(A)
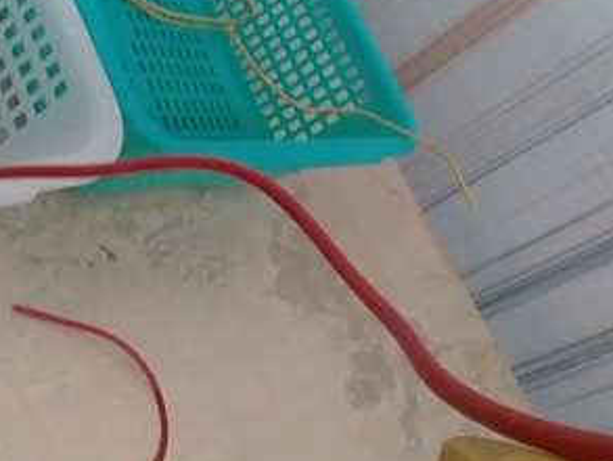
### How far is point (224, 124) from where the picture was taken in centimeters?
58.7 cm

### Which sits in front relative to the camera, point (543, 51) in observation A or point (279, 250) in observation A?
point (279, 250) in observation A

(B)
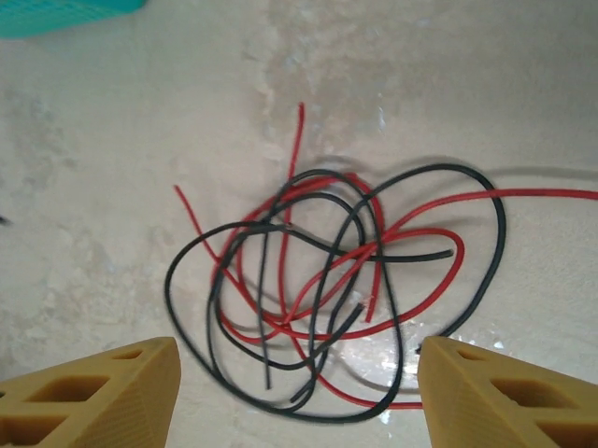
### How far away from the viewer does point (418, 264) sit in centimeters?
18.4 cm

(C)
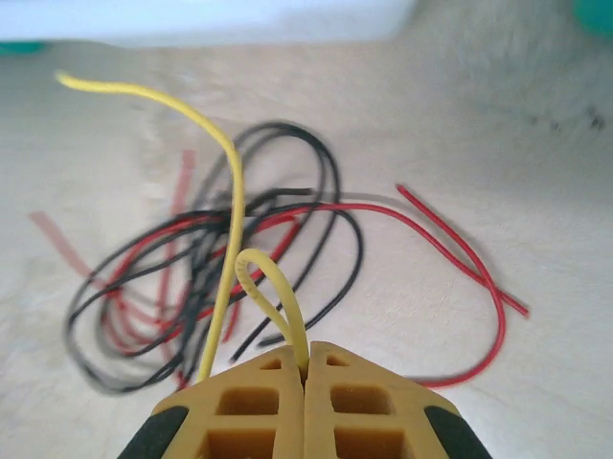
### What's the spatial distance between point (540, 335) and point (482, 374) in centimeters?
3.4 cm

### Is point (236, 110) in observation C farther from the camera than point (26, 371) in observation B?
no

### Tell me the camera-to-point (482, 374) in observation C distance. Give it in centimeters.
18.7 cm

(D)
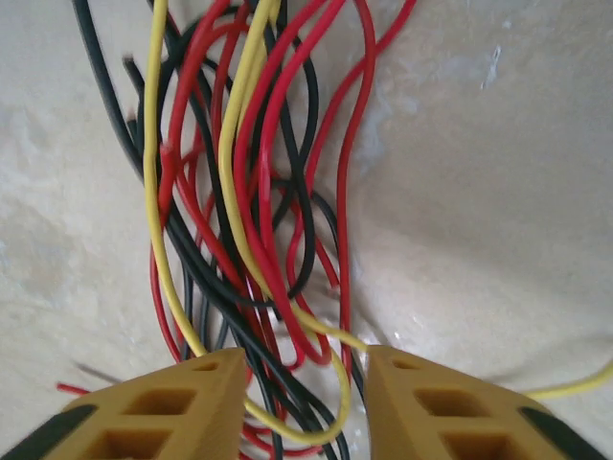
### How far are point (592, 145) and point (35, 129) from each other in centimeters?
20.9 cm

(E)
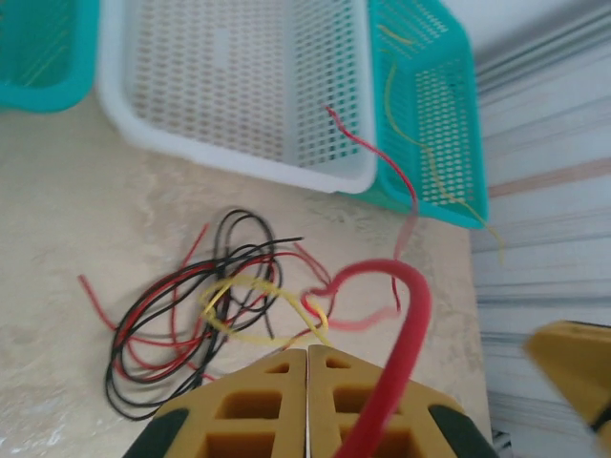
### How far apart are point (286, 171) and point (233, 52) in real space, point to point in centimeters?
19.7 cm

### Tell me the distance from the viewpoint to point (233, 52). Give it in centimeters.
42.0 cm

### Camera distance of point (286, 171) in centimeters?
31.3 cm

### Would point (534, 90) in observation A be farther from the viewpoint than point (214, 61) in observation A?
yes

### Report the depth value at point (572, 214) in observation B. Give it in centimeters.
15.0 cm

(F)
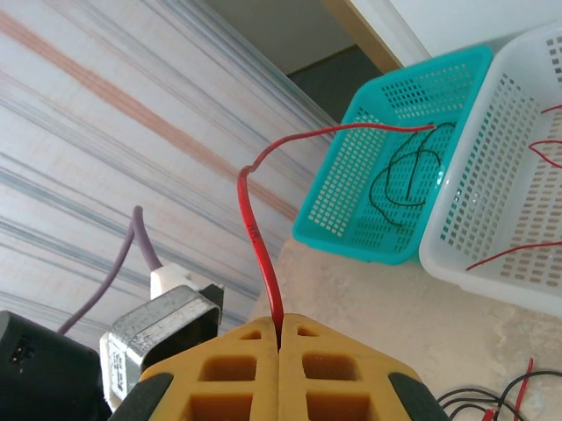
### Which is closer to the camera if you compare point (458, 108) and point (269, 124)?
point (458, 108)

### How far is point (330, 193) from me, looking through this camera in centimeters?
65.3 cm

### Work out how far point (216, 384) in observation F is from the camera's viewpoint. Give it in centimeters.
6.1 cm

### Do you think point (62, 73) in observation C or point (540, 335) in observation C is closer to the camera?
point (540, 335) in observation C

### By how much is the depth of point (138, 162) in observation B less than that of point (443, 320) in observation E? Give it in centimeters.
33.9 cm

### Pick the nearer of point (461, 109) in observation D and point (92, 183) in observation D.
point (461, 109) in observation D

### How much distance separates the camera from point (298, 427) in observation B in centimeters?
23.2 cm

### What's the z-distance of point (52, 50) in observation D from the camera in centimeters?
15.1 cm

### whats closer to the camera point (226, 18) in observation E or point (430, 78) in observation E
point (226, 18) in observation E

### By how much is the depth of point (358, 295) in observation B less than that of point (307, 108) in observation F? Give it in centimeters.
66.8 cm

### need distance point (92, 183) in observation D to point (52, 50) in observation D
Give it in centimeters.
5.5 cm

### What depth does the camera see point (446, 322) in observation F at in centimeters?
44.8 cm

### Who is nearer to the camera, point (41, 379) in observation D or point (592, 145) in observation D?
point (592, 145) in observation D

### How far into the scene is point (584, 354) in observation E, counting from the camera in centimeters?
20.4 cm

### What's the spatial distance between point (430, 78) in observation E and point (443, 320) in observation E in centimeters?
41.9 cm

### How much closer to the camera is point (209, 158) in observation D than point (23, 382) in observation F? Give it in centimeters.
3.7 cm

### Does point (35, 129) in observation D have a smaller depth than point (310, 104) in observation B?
yes

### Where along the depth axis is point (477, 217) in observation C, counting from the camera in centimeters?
18.9 cm

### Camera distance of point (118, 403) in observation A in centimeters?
41.7 cm

